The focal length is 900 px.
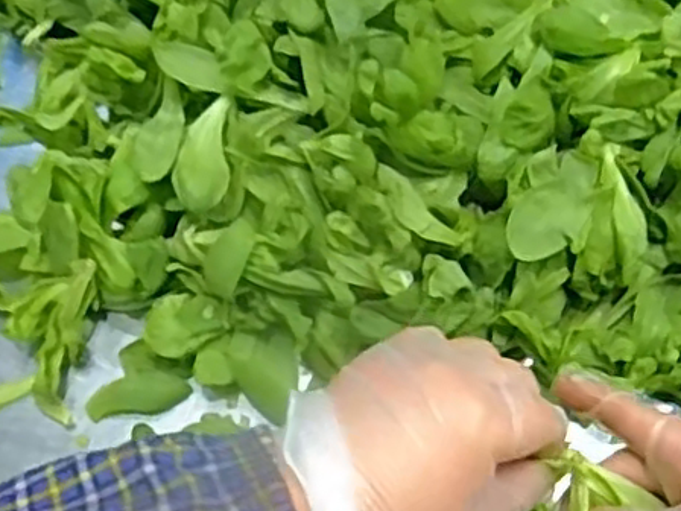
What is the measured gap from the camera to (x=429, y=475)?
30.7 cm

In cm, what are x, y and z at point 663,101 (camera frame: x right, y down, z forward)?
(17.8, -8.5, 49.0)

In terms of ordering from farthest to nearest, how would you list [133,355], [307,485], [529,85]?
[133,355]
[529,85]
[307,485]

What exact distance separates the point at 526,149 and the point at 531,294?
0.267ft

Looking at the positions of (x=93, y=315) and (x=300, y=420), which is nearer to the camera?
(x=300, y=420)

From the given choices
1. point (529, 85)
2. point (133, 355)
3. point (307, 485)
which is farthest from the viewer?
point (133, 355)

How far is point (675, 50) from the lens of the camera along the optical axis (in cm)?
50.0

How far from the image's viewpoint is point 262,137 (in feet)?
1.754

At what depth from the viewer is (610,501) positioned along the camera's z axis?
349 millimetres

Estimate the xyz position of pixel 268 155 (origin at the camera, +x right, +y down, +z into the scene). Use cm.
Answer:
(-3.9, -5.5, 53.3)

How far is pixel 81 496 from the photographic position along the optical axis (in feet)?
1.006

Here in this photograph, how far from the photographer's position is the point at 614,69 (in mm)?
506

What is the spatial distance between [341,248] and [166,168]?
109 millimetres

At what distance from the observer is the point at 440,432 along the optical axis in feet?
1.020

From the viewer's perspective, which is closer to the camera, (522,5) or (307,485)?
(307,485)

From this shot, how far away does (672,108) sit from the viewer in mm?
489

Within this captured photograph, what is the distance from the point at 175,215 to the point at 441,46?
7.21 inches

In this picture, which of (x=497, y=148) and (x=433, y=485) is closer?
(x=433, y=485)

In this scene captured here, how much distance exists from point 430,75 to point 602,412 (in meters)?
0.235

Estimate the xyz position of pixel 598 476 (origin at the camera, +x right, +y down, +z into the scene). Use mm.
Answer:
(105, 90, 353)

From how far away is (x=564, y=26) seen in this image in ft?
1.635

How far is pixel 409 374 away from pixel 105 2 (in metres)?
0.384

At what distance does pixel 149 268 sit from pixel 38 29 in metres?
0.196
